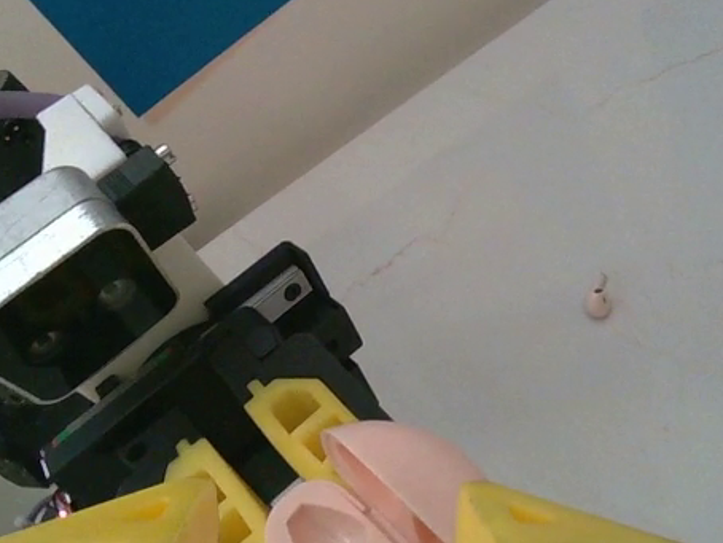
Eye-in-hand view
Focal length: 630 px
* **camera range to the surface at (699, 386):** 12 inches
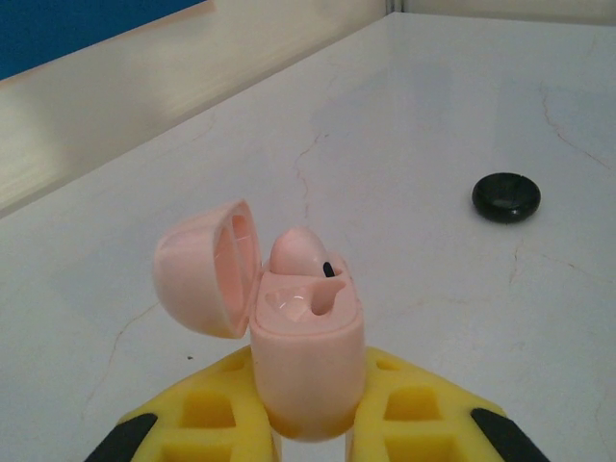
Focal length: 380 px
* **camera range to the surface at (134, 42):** 20 inches
